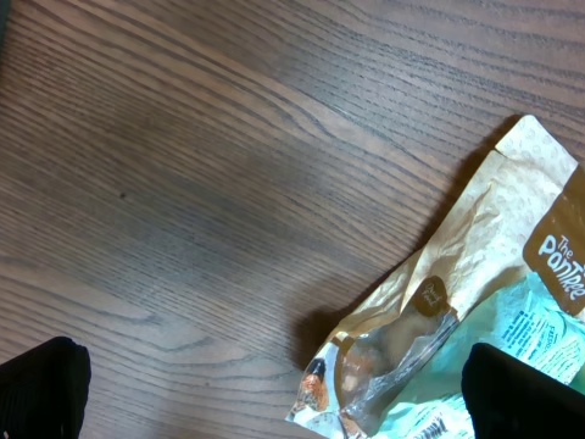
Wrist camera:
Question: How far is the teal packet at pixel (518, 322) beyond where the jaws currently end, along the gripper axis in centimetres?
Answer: 8.5

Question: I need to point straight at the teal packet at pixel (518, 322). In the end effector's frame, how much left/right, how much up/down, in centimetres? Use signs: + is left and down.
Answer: (-12.6, 6.2)

